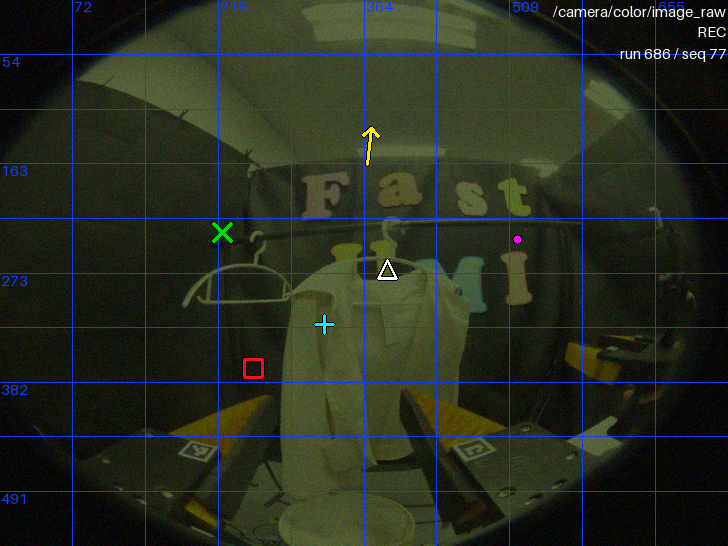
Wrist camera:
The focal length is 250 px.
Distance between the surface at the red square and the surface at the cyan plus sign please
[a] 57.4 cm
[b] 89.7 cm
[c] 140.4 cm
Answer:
[b]
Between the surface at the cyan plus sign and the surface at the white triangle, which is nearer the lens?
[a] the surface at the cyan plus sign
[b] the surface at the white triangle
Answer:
[a]
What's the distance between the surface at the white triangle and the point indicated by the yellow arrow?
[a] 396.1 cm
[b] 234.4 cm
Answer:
[b]
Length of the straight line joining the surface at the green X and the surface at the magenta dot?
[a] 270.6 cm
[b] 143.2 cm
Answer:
[b]
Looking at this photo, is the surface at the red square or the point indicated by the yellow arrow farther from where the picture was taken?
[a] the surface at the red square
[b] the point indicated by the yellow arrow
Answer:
[b]
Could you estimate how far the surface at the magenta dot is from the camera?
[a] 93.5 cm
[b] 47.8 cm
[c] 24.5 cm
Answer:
[a]
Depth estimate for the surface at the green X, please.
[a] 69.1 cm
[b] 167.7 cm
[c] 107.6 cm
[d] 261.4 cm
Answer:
[c]
